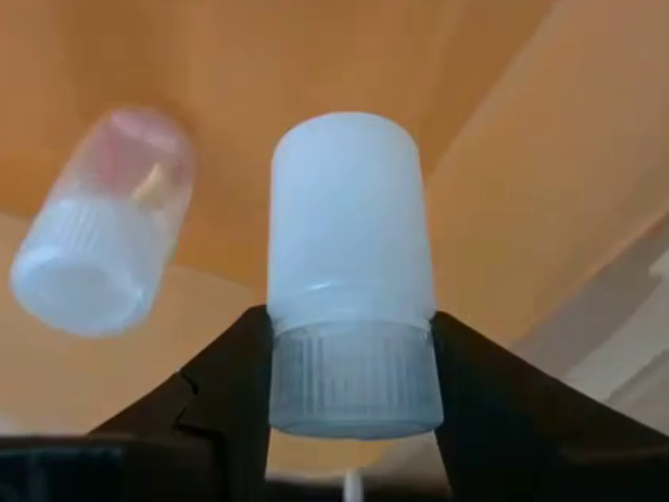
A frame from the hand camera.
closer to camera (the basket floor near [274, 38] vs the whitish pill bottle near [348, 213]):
the whitish pill bottle
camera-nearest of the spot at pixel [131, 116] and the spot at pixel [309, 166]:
the spot at pixel [309, 166]
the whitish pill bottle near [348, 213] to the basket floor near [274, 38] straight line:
7.8cm
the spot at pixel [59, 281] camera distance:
12.9cm
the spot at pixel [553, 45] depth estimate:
15.5cm
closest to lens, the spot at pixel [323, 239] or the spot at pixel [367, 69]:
the spot at pixel [323, 239]
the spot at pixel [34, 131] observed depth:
16.6cm
